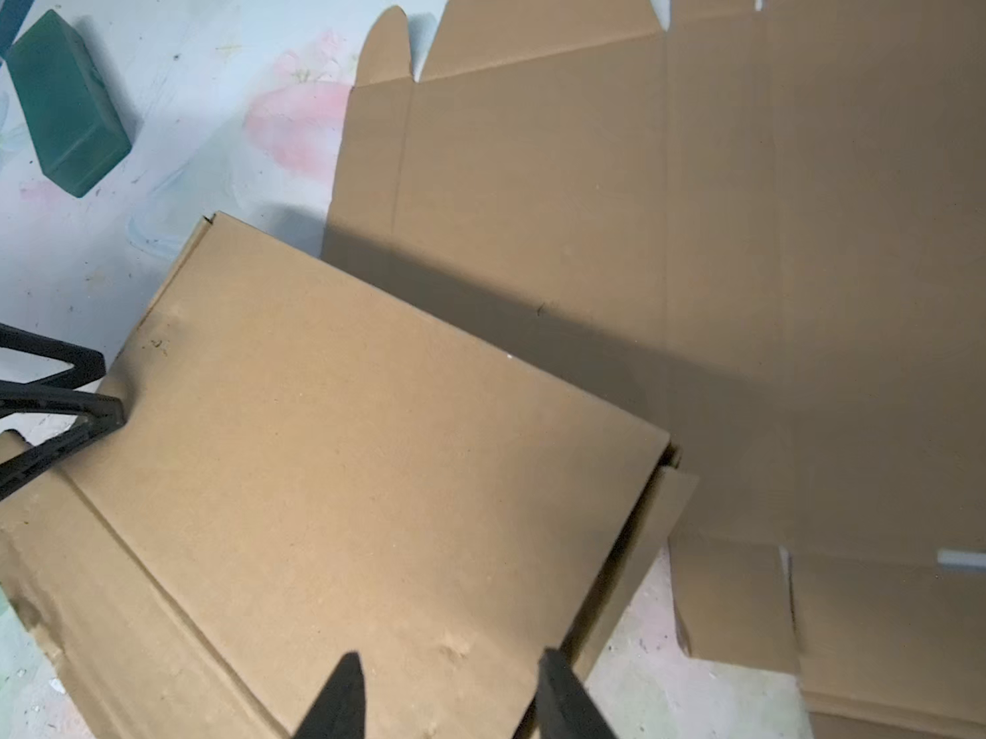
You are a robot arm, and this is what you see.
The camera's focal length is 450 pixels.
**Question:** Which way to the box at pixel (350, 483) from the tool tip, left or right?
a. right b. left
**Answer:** b.

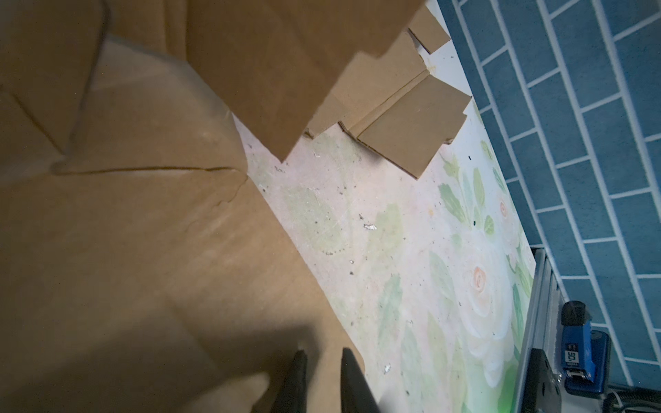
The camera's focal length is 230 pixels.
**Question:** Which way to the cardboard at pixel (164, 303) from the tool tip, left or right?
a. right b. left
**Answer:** b.

